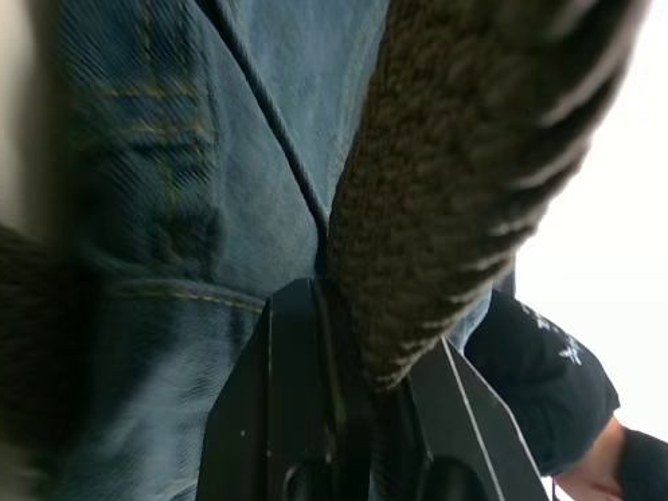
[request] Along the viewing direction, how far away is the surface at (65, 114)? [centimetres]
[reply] 9.1 cm
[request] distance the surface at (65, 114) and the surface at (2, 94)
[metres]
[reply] 0.010 m
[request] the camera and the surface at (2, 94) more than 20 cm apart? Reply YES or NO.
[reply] NO
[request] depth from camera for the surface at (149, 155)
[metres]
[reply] 0.094 m
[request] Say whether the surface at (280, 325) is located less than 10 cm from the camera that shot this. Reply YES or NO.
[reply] YES
